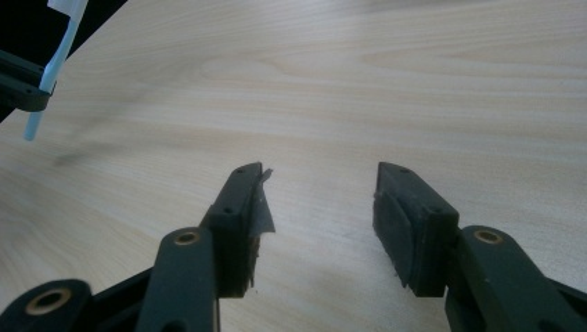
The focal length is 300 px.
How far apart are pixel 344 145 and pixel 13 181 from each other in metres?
0.346

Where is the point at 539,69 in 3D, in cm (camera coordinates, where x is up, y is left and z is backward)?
(4.4, -11.4, -13.8)

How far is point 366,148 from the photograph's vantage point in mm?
153

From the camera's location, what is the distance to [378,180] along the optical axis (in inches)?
3.92

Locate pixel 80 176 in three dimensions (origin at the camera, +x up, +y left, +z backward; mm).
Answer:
(-9, 182, -255)

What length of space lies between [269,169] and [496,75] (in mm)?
124

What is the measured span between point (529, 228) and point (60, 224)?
0.289 meters

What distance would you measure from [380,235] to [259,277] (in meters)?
0.065

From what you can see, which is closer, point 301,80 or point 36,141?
point 301,80

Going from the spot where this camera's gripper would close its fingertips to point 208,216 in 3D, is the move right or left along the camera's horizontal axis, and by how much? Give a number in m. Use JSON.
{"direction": "left", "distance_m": 0.029}

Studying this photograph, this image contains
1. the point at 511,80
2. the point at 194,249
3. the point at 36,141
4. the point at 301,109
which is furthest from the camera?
the point at 36,141

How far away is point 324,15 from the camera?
240 millimetres

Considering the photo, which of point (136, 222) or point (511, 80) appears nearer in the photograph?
point (511, 80)

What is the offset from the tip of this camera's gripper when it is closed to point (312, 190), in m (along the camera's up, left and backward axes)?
(-0.006, -0.001, -0.040)

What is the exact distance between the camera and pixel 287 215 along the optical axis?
0.150m

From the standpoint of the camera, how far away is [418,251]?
72 millimetres

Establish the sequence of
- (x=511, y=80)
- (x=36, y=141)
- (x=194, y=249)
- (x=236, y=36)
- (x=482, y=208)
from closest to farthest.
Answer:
(x=194, y=249) < (x=482, y=208) < (x=511, y=80) < (x=236, y=36) < (x=36, y=141)

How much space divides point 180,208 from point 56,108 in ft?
1.025

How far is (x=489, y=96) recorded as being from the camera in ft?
0.462

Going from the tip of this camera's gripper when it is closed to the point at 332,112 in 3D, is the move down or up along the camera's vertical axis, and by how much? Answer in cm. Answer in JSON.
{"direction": "up", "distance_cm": 3.8}

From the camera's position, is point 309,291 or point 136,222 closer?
point 309,291

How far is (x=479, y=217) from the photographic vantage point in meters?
0.114

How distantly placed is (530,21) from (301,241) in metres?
0.163

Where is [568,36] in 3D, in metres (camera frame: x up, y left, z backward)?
(0.061, -0.130, -0.141)

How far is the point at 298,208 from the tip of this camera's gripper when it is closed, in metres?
0.040

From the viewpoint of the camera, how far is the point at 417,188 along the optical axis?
0.081m

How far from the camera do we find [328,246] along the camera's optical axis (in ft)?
0.433
